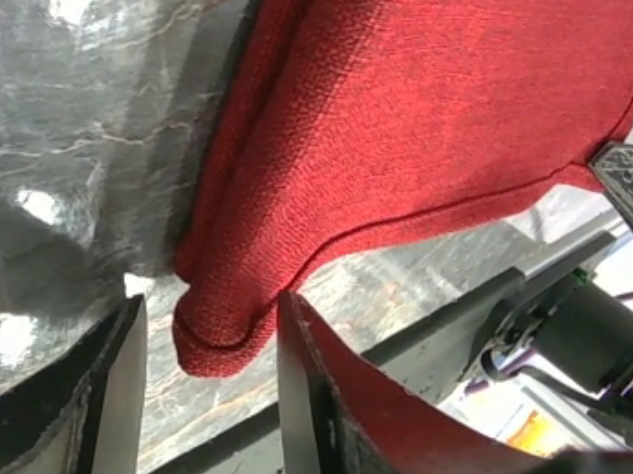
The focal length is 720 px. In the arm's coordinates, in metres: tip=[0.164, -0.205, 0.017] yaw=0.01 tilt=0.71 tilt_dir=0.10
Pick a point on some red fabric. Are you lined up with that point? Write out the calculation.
Red fabric: pixel (469, 24)
Where the gripper would land, going straight down: (209, 310)
Offset right in the picture ~ 0.079 m
Offset up in the picture ~ 0.033 m
Picture right, in the arm's axes = (cos(yaw), sin(yaw)) = (cos(0.01), sin(0.01)) = (1.000, 0.010)
Picture up, in the arm's axes = (-sin(yaw), cos(yaw)) = (-0.010, 1.000)
Move = offset right * picture right + offset up * picture up = 0.079 * (1.000, 0.010) + 0.033 * (-0.010, 1.000) = (0.079, 0.034) m
Target = tip + move = (0.164, -0.205) + (0.079, 0.034) = (0.243, -0.171) m
Length of the move = sqrt(0.079**2 + 0.034**2) = 0.086 m
Lined up (within 0.02 m)? 0.086 >= 0.02, so no
